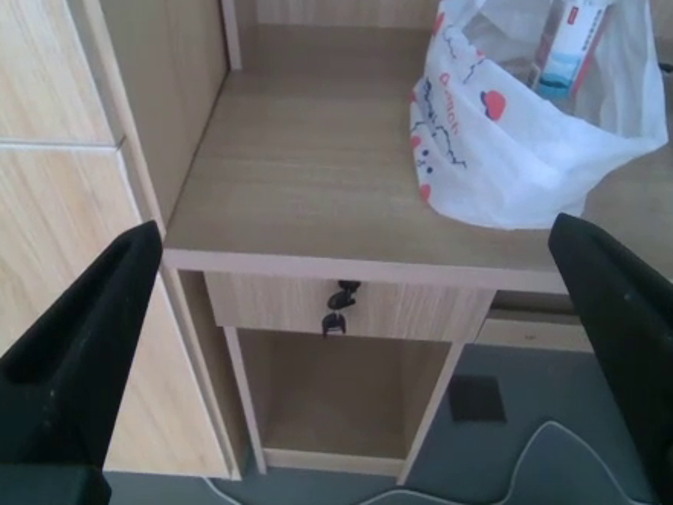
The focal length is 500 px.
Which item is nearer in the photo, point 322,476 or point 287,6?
point 287,6

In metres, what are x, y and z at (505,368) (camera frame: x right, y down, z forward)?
(0.375, 0.260, 1.131)

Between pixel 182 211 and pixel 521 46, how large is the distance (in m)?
0.433

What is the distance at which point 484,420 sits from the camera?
1.054 metres

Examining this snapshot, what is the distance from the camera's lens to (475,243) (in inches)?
18.38

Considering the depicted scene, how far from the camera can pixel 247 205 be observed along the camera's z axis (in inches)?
19.09

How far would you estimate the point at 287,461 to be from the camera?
0.937 metres

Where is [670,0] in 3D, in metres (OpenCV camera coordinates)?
(0.451, -0.341, 0.708)

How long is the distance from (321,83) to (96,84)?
0.346 metres

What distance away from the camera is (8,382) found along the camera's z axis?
3.04 inches

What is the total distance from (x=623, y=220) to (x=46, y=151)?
515 mm

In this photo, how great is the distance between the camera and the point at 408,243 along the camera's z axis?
463mm

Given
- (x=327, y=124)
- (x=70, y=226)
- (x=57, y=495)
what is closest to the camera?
(x=57, y=495)

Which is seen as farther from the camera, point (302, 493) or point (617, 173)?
point (302, 493)

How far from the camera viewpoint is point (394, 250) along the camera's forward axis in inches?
17.91

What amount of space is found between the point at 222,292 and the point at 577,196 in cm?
34.2

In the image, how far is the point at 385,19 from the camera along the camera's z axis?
0.717m

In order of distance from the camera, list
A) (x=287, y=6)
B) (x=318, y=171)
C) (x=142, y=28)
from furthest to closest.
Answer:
(x=287, y=6) > (x=318, y=171) > (x=142, y=28)

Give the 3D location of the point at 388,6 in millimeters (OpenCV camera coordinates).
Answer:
(72, -341, 706)

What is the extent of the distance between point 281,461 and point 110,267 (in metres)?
0.922

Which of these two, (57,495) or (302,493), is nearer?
(57,495)

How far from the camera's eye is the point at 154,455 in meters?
0.815

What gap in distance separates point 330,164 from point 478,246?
0.174 m
